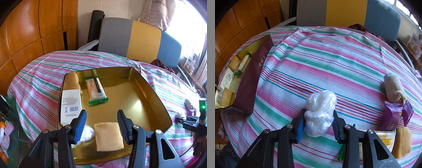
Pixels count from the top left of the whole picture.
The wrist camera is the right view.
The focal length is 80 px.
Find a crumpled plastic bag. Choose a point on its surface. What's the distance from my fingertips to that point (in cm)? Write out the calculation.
Where the fingertips would meet: pixel (318, 112), depth ≈ 12.9 cm
Crumpled plastic bag: pixel (320, 113), depth ≈ 9.1 cm
Forward = object depth - fingertip depth = 9.1 - 12.9 = -3.8 cm
Right of the fingertips ≈ 0.2 cm
Down from the fingertips ≈ -0.9 cm
Straight-line distance = sqrt(forward^2 + right^2 + down^2) = sqrt((-3.8)^2 + 0.2^2 + (-0.9)^2) = 3.9 cm
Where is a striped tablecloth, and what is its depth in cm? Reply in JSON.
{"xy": [331, 62], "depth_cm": 17.5}
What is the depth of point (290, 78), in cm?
15.5
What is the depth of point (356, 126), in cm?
11.1
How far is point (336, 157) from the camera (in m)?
0.09
